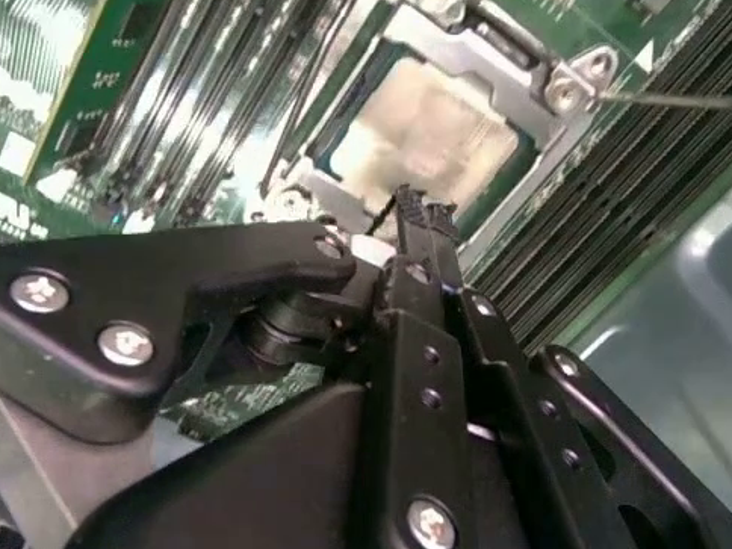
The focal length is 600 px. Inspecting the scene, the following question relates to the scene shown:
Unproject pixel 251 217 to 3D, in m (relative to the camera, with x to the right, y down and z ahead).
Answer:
(-0.035, -0.018, 0.187)

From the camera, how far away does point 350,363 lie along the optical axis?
106mm

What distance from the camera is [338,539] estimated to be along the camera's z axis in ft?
0.210

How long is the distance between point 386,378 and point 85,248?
0.144 ft

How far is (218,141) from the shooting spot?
0.565 ft

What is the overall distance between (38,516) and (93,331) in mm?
20

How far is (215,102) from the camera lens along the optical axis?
16.6 cm

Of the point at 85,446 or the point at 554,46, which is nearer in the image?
the point at 85,446

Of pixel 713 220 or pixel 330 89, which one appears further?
pixel 713 220

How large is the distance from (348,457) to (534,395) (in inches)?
1.42

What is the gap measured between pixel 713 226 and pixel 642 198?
0.028m

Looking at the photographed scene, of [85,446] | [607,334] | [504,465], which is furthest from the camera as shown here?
[607,334]

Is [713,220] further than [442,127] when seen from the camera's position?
Yes

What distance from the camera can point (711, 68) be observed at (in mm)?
165

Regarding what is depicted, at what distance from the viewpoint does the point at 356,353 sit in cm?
10.7

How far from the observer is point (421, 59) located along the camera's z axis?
15.8 centimetres

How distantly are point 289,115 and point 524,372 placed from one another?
0.103 metres

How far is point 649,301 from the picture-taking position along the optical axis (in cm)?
19.7

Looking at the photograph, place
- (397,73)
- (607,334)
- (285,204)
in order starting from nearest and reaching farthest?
(397,73) < (285,204) < (607,334)

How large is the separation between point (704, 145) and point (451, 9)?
0.089 m

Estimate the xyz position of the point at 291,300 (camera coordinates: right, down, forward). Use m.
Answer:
(-0.013, 0.004, 0.106)

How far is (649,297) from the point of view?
198 mm

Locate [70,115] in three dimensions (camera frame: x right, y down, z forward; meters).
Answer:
(-0.070, -0.038, 0.141)
